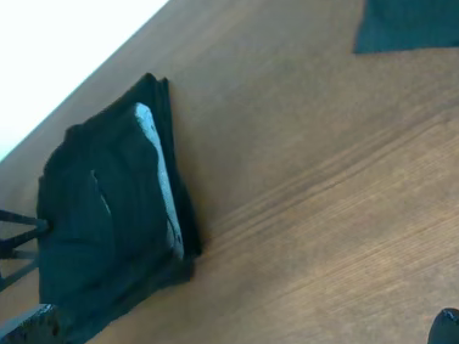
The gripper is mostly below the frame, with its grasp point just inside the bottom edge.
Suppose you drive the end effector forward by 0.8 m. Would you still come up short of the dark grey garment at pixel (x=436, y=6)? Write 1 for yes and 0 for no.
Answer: 0
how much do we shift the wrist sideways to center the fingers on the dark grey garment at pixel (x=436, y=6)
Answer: The lateral move that lines the hand up with the dark grey garment at pixel (x=436, y=6) is 17.4 cm to the right.
